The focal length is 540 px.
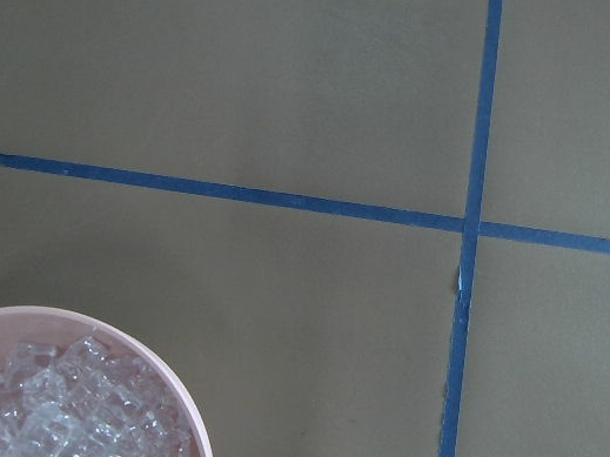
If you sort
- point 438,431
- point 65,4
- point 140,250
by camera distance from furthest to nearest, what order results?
point 65,4 → point 140,250 → point 438,431

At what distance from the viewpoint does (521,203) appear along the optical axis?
1.237 ft

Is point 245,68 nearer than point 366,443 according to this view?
No

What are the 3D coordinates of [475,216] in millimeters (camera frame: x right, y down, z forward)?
(119, -8, 377)

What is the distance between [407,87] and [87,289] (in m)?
0.268

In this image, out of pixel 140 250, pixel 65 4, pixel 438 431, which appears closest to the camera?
pixel 438 431

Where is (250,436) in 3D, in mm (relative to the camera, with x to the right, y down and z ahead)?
(-36, 137, 363)

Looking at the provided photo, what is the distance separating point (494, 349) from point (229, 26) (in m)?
0.299

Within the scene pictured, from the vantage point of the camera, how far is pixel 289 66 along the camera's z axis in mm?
398

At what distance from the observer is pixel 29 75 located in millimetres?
405

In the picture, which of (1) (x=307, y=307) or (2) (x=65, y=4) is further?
(2) (x=65, y=4)

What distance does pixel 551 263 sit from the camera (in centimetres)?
37.1

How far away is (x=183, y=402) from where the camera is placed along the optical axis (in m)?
0.274

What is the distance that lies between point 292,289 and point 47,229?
0.587ft

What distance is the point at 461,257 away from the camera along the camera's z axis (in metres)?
0.373

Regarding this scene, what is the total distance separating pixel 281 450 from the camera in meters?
0.361

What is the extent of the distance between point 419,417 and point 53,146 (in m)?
0.319

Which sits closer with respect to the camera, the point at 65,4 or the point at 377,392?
the point at 377,392

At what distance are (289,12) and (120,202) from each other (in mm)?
188

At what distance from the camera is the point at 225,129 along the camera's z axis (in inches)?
15.47

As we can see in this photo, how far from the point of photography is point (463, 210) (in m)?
0.378

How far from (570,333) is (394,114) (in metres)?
0.191

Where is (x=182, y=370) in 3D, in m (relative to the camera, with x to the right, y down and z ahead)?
(-0.082, 0.095, 0.370)
